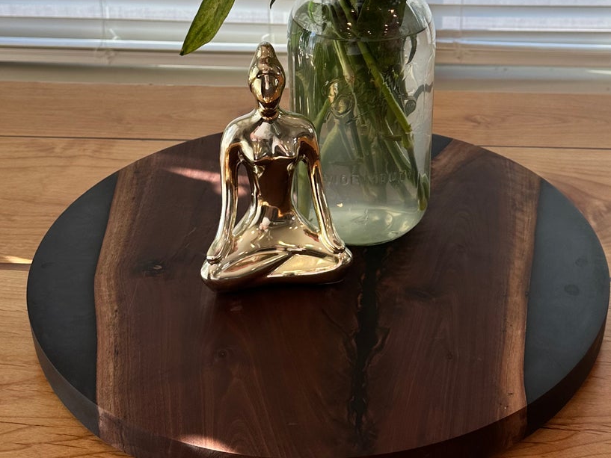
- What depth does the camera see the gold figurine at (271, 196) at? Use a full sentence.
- Seen from the camera, the gold figurine at (271, 196) lies at a depth of 96.0 cm.
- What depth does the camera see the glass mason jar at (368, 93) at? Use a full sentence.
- Seen from the camera, the glass mason jar at (368, 93) lies at a depth of 96.4 cm.
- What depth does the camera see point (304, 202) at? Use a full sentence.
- Seen from the camera, point (304, 202) lies at a depth of 97.3 cm.
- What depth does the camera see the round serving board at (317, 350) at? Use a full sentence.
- Seen from the camera, the round serving board at (317, 350) lies at a depth of 91.5 cm.
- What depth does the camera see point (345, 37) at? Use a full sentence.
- Seen from the camera, point (345, 37) lies at a depth of 94.4 cm.
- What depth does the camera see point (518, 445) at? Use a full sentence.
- Seen from the camera, point (518, 445) lies at a depth of 88.5 cm.
